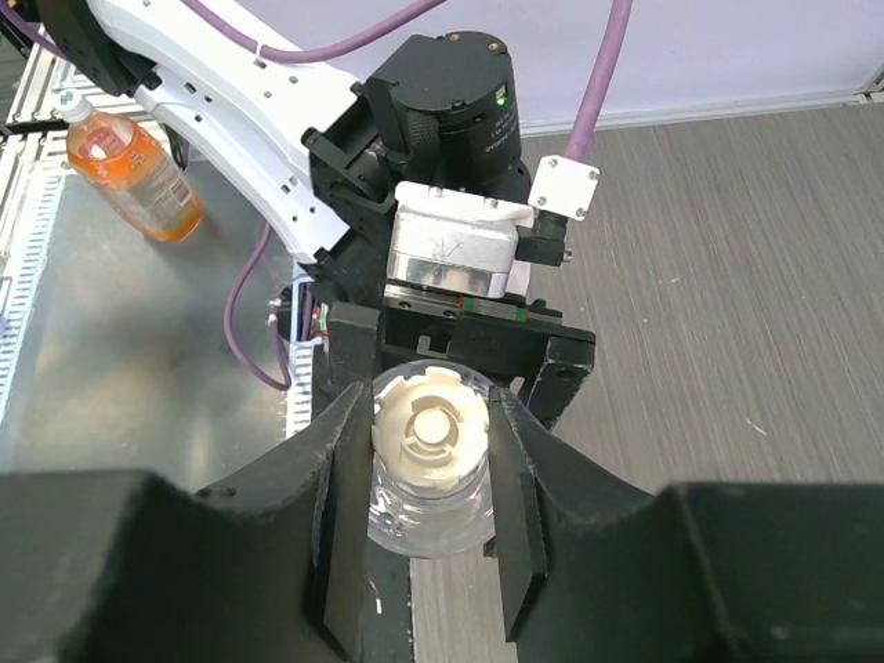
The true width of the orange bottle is 8.3 cm.
